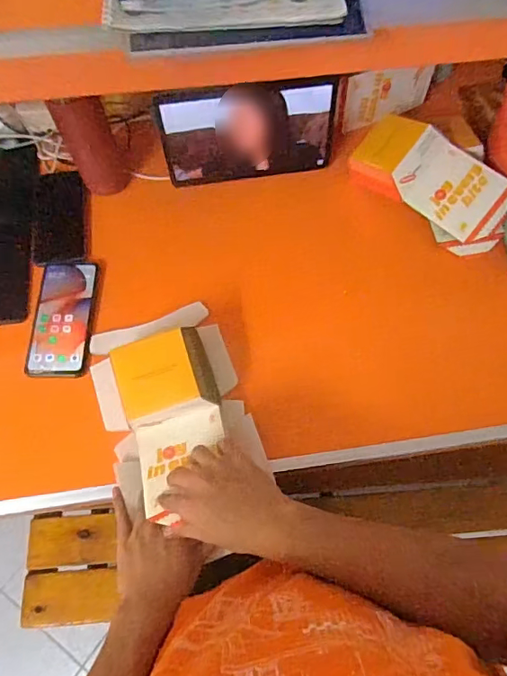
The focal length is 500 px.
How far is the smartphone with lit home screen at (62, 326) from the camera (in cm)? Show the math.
Edge pixels: (70, 262), (55, 376)
True span ≈ 15.8 cm
Apparent span = √((70 − 55)² + (376 − 262)²) = 115 px
Distance from the camera = focal length × true span / apparent span = 500 × 15.8 / 115 = 68.7 cm
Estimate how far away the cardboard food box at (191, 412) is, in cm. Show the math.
Edge pixels: (102, 332), (169, 525)
True span ≈ 24.4 cm
Apparent span = √((169 − 102)² + (525 − 332)²) = 204 px
Distance from the camera = focal length × true span / apparent span = 500 × 24.4 / 204 = 59.8 cm
